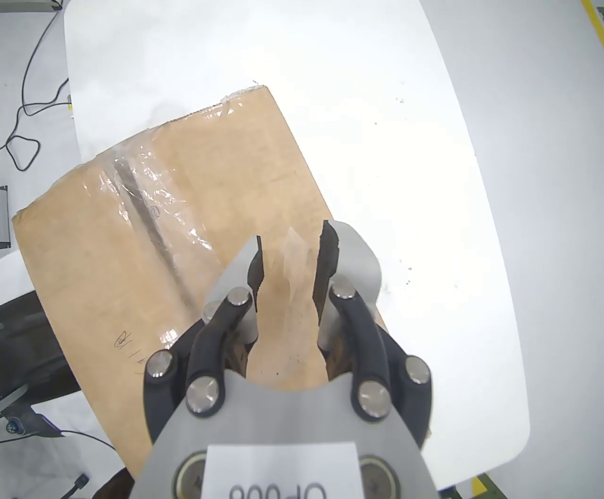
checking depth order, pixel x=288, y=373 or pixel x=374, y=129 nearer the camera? pixel x=288, y=373
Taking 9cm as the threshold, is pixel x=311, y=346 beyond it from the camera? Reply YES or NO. YES
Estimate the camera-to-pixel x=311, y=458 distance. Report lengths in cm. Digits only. 4.7
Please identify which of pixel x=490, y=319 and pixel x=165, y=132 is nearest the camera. pixel x=165, y=132
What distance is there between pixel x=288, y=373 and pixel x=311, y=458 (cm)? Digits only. 12.7
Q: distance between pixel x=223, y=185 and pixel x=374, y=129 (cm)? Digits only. 27.4
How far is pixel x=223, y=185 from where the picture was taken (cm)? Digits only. 16.6
